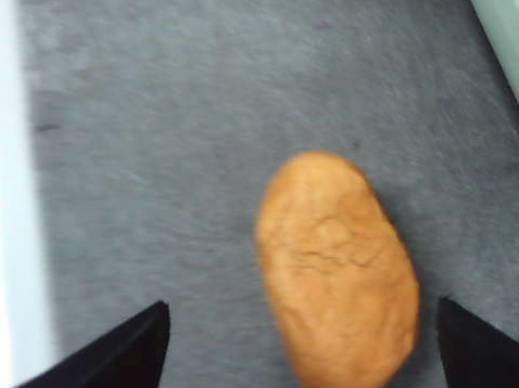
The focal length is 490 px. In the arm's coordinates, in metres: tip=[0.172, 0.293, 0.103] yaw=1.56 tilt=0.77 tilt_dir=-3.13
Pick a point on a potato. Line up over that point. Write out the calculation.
Potato: pixel (338, 274)
Spot straight below the gripper: (306, 335)
Offset right in the image: about 0.010 m
Offset up in the image: about 0.019 m
Image right, in the arm's axes = (cos(yaw), sin(yaw)) = (cos(1.56), sin(1.56)) = (0.011, 1.000)
Image up, in the arm's axes = (-sin(yaw), cos(yaw)) = (-1.000, 0.011)
Move = offset right * image right + offset up * image up = 0.010 * (0.011, 1.000) + 0.019 * (-1.000, 0.011) = (-0.019, 0.010) m
New position = tip + move = (0.172, 0.293) + (-0.019, 0.010) = (0.153, 0.303) m
Length of the move = sqrt((-0.019)^2 + 0.010^2) = 0.021 m
Lined up already (within 0.02 m)? 0.021 >= 0.02, so no
